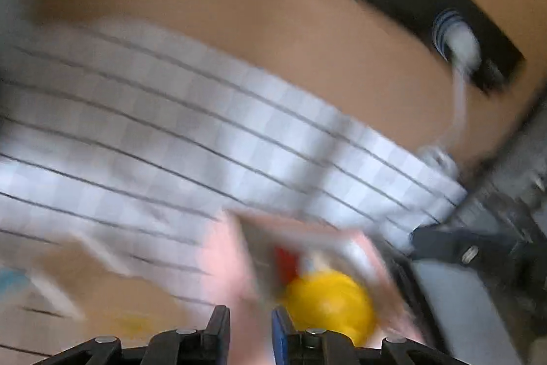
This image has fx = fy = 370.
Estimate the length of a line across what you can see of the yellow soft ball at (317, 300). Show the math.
Actual size ≈ 8.6 cm
Endpoints: (284, 291), (375, 316)
Size in pixels = √((375 - 284)² + (316 - 291)²) = 94 px
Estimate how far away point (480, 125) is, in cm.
43.7
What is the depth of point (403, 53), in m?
0.363
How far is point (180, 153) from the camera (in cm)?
37.0
